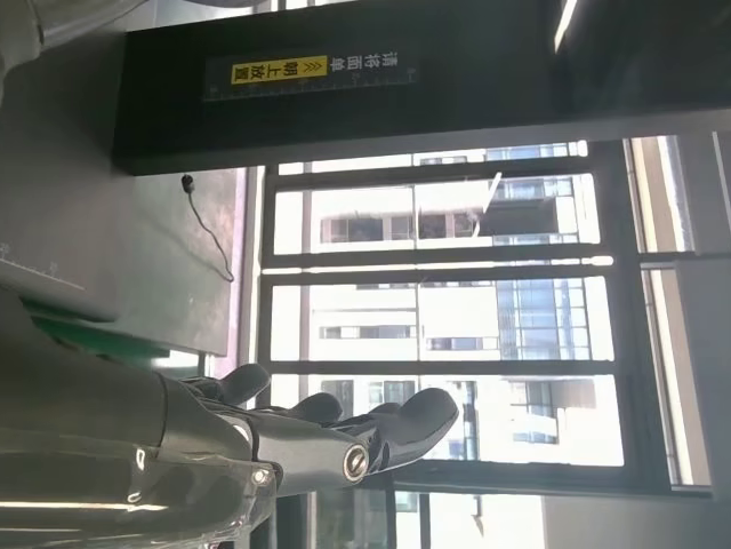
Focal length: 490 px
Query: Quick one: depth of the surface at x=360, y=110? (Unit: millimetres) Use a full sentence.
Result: The surface at x=360, y=110 lies at roughly 424 millimetres from the camera.
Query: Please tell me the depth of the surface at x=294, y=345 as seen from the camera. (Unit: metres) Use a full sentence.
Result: From the lens, the surface at x=294, y=345 is about 2.997 metres away.
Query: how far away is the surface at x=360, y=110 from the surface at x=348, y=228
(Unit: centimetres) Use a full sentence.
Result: The direct distance between the surface at x=348, y=228 and the surface at x=360, y=110 works out to 269.3 centimetres.
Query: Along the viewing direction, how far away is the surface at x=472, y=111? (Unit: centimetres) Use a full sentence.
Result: From where the picture was taken, the surface at x=472, y=111 is about 41.2 centimetres away.
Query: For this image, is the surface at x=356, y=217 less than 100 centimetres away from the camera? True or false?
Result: False
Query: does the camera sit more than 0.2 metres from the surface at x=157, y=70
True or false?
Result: True
